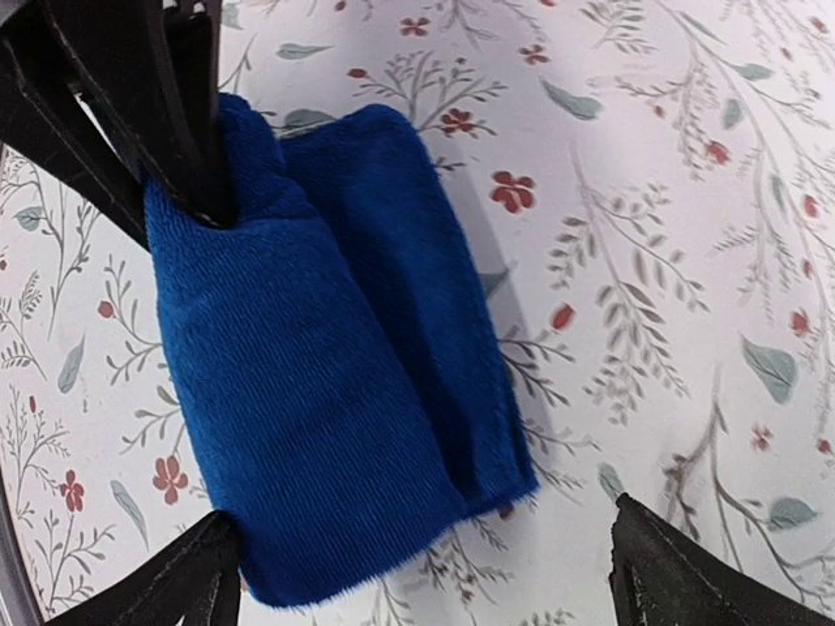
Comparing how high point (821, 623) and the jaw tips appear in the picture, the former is lower.
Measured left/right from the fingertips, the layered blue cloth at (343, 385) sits 19 mm left.
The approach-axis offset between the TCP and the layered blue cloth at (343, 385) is 22 mm.
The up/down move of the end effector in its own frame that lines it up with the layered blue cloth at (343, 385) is 28 mm up.
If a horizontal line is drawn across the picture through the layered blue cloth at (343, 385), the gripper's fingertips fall below it.
